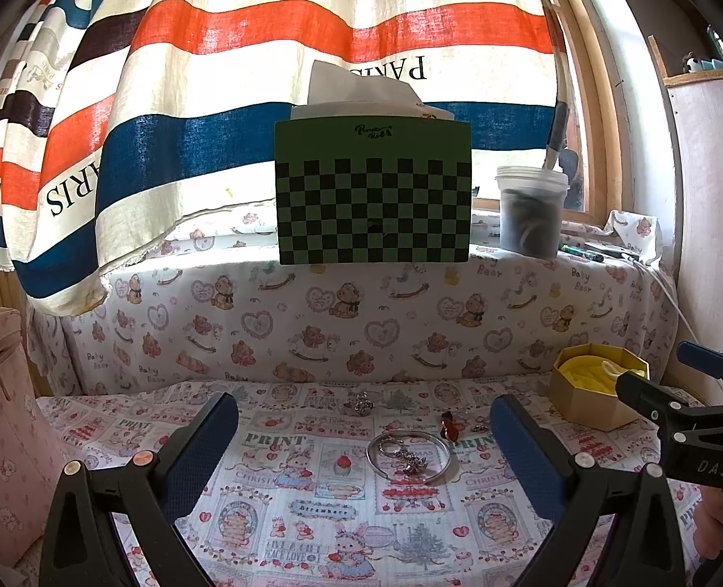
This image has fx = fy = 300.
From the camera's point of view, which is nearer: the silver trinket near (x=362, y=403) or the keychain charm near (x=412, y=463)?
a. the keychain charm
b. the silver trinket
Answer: a
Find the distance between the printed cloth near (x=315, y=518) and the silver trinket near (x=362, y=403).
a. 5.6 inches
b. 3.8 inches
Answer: a
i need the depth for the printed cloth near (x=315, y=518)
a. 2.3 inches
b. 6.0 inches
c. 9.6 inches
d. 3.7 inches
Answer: b
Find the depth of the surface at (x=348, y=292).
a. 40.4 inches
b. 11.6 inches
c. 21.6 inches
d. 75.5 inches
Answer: b
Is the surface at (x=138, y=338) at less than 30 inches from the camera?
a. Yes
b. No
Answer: a
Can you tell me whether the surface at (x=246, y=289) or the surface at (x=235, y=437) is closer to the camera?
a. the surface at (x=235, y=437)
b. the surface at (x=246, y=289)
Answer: a
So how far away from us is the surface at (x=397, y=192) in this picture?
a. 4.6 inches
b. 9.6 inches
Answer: b
